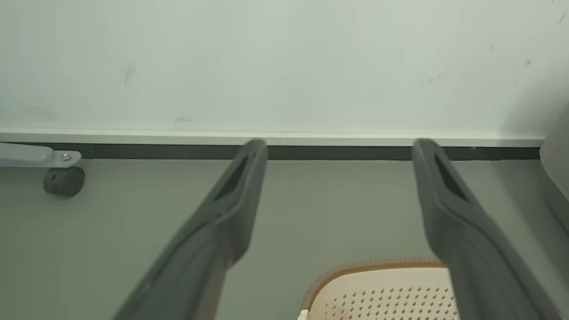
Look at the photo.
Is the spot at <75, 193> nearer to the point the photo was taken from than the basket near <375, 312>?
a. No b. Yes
a. No
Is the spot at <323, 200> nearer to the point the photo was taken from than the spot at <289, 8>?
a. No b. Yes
a. No
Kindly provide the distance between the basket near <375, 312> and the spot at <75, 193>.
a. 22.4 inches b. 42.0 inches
a. 22.4 inches
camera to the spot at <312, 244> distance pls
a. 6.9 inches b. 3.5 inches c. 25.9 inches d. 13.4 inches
c. 25.9 inches
